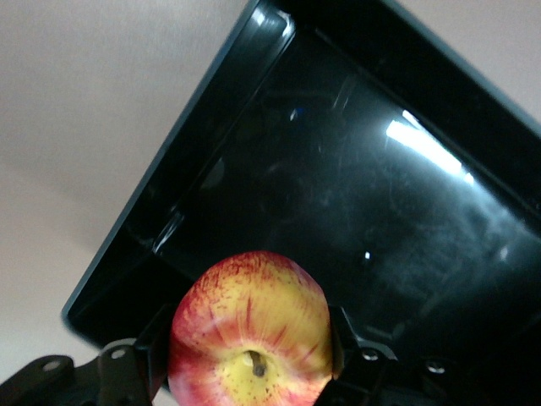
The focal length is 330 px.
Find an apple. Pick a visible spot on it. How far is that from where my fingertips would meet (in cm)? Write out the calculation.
Where the fingertips would meet: at (252, 330), depth ≈ 16.4 cm
Apple: at (249, 325), depth ≈ 12.7 cm
Ahead = object depth − fingertip depth = 12.7 − 16.4 = -3.7 cm
Right of the fingertips ≈ 0.1 cm
Down from the fingertips ≈ -1.6 cm
Straight-line distance = √(ahead² + right² + down²) = √((-3.7)² + 0.1² + (-1.6)²) = 4.0 cm
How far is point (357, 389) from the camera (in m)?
0.09
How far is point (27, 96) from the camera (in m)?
0.26
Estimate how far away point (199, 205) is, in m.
0.27
